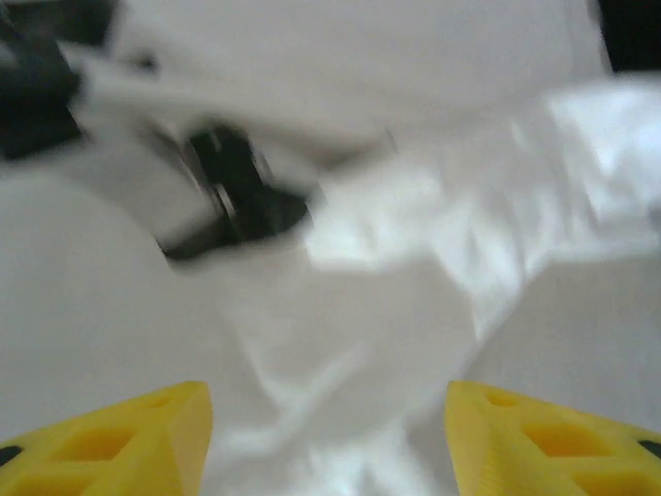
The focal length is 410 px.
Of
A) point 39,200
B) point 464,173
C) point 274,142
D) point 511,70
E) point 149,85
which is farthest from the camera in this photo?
point 511,70

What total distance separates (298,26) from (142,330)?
176 millimetres

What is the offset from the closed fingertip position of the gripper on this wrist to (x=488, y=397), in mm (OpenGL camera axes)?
(32, 6, 13)

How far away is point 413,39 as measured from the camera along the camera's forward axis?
0.260 meters

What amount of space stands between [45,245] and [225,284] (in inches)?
2.70

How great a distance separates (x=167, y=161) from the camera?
0.176 meters

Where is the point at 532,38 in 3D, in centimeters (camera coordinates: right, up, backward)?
(16.7, 16.9, -32.2)

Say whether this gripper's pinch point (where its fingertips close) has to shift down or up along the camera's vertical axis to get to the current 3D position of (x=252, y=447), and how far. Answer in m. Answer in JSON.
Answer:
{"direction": "down", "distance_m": 0.048}

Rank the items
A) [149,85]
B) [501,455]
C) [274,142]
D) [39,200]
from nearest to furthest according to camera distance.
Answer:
[501,455] → [39,200] → [149,85] → [274,142]

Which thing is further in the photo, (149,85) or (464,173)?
(464,173)

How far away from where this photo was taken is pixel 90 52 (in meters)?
0.170

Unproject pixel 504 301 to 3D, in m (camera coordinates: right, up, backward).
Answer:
(0.112, -0.032, -0.250)

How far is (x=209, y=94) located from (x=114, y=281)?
0.314 ft

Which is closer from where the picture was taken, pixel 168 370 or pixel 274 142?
pixel 168 370

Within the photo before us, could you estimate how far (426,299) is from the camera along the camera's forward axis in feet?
0.734

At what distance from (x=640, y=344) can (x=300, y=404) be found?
0.932 ft

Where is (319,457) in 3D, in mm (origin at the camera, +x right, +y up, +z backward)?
(-2, -93, -180)

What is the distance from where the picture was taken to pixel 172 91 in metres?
0.183

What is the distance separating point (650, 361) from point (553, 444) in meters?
0.320

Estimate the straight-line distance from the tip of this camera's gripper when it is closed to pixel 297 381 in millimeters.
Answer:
94

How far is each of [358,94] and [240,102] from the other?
72mm

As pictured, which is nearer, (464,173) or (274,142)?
(274,142)

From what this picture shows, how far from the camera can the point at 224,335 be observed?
17.2 cm

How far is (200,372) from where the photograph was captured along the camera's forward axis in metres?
0.165

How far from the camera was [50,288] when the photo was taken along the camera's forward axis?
0.485 feet

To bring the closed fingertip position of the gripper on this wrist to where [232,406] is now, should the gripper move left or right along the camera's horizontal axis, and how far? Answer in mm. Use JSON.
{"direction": "left", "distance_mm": 39}

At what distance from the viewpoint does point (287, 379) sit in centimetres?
18.1
